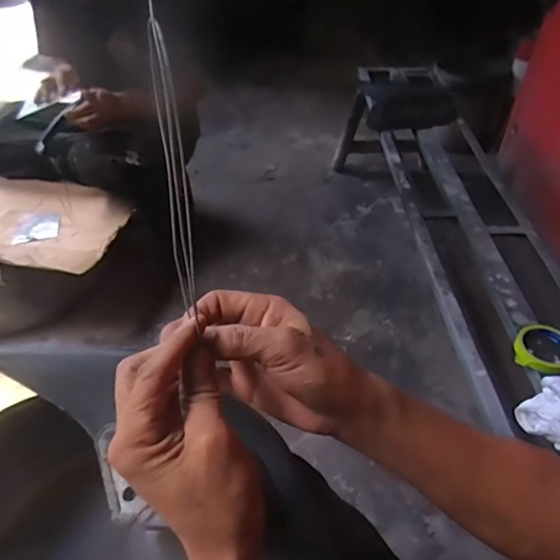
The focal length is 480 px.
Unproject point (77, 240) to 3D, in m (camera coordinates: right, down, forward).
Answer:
(-0.504, -0.096, 1.242)

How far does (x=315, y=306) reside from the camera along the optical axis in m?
1.31

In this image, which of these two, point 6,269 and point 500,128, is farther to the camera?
point 500,128

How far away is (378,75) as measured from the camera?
1.74 metres

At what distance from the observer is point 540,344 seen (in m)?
0.79

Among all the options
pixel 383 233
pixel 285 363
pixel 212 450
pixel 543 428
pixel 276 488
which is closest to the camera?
pixel 212 450

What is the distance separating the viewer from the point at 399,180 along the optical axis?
118.6 cm

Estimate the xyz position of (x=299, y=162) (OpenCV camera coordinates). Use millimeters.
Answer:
(82, -466, 1959)

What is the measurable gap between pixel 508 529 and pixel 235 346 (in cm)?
25.1

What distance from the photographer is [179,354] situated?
285mm

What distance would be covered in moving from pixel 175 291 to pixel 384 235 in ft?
2.34

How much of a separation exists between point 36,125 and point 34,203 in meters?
0.21

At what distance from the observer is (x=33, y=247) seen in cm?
121.6

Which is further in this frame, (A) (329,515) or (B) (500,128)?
(B) (500,128)

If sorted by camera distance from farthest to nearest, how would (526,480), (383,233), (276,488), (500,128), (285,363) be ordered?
(500,128)
(383,233)
(276,488)
(526,480)
(285,363)

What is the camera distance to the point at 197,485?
254 millimetres

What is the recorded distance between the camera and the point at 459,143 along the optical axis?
1499 millimetres

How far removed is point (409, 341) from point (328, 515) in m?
0.79

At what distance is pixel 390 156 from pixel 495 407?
2.622 feet

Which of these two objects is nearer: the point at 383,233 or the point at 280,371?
the point at 280,371

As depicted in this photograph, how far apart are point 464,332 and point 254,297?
55.4 cm

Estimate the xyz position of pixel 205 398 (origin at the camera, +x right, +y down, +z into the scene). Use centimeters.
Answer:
(-4.4, 7.2, 28.6)

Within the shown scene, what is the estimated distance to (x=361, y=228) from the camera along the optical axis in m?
1.64
